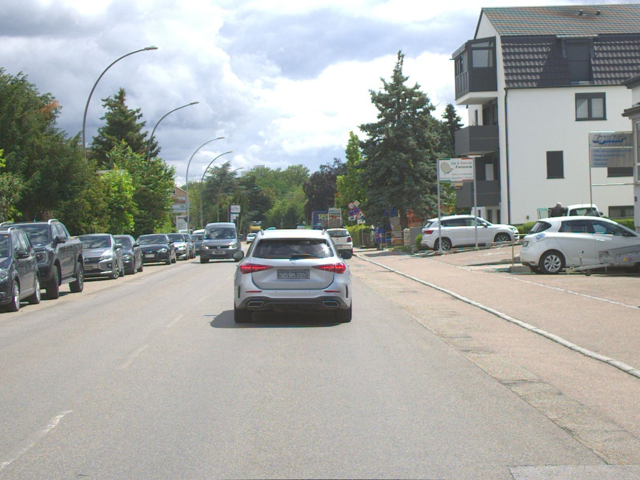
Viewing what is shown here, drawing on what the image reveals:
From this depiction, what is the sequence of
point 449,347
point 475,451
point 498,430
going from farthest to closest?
point 449,347 > point 498,430 > point 475,451

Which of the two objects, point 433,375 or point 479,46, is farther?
point 479,46

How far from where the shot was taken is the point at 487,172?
238 feet

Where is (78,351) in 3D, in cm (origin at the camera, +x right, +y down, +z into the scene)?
(-295, 135, 1675)

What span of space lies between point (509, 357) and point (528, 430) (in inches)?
212

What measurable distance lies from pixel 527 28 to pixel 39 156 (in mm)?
31201

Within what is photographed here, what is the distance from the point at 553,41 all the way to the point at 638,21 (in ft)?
17.4

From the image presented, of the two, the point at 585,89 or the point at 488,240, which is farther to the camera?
the point at 585,89

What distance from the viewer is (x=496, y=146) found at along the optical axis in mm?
69961

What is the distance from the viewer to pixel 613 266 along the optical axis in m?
34.1

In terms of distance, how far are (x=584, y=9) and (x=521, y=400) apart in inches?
2501

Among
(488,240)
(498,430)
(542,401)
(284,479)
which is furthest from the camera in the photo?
(488,240)

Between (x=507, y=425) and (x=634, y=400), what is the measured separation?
2031 mm

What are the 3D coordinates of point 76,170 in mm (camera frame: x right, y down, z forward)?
(-8631, -2443, 48556)

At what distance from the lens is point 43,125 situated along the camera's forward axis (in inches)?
1873

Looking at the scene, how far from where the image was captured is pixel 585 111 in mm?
67328

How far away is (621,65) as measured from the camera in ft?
222

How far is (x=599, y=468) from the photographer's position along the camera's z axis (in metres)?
8.48

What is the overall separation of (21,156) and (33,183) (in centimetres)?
344

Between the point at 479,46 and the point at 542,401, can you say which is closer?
the point at 542,401

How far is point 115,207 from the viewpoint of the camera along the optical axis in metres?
63.4

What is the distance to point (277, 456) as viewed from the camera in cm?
897

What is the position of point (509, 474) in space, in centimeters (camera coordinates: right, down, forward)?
(114, 140, 822)
